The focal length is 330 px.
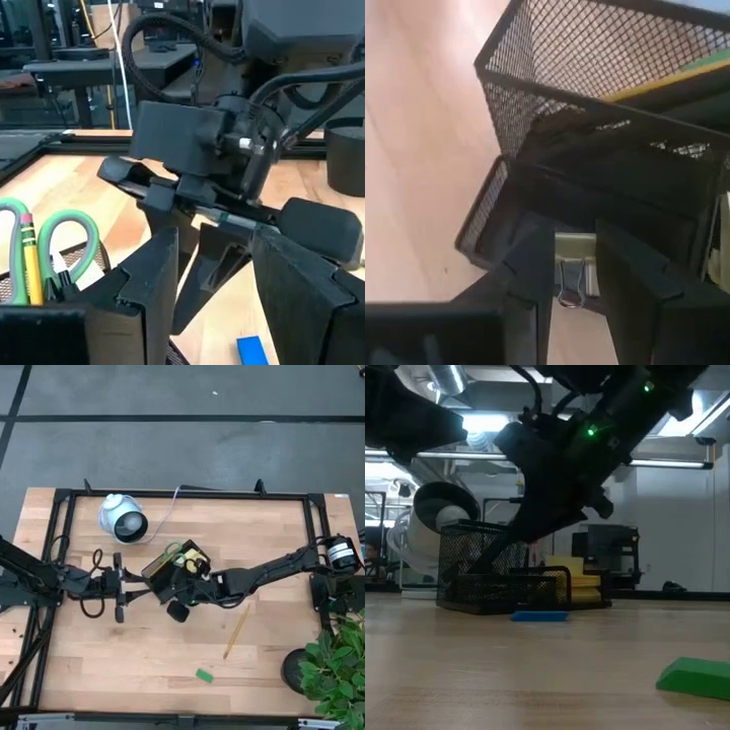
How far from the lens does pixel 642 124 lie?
112mm

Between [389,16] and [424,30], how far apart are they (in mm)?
36

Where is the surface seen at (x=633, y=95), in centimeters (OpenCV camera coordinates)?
(3.2, -3.2, 12.3)

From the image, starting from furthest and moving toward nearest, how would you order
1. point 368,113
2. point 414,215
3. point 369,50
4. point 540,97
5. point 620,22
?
point 369,50, point 368,113, point 414,215, point 620,22, point 540,97

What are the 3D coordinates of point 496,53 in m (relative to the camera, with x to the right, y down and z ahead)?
(-0.019, -0.048, 0.122)

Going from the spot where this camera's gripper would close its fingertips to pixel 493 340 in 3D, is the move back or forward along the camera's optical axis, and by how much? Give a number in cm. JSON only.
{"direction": "back", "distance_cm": 7.3}

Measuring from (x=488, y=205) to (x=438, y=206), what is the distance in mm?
34

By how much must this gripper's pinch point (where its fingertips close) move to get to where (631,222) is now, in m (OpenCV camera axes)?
(0.034, 0.003, 0.066)

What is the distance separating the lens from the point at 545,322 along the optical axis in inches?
3.04

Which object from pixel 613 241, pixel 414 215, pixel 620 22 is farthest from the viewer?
pixel 414 215

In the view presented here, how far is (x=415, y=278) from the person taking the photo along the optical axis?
0.180m

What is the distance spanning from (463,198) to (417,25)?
0.531 feet

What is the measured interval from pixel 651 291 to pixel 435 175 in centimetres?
17.3

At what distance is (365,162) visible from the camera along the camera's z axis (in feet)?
0.697

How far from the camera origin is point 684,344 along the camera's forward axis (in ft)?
0.167

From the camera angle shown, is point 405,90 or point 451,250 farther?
point 405,90

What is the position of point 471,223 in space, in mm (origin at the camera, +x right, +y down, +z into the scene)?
(-41, 22, 178)

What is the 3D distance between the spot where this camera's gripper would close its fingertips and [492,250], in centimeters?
8.6

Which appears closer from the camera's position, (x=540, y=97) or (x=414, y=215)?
(x=540, y=97)

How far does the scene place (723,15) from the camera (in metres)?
0.119

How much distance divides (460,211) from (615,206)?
0.090 meters

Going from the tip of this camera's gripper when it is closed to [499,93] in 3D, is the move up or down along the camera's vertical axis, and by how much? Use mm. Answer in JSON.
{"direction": "up", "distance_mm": 51}

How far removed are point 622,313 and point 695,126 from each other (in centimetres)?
6.2

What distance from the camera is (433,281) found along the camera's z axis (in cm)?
18.0

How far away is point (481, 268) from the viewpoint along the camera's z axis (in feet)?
0.595

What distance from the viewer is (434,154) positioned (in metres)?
0.214

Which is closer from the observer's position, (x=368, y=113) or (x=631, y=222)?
(x=631, y=222)
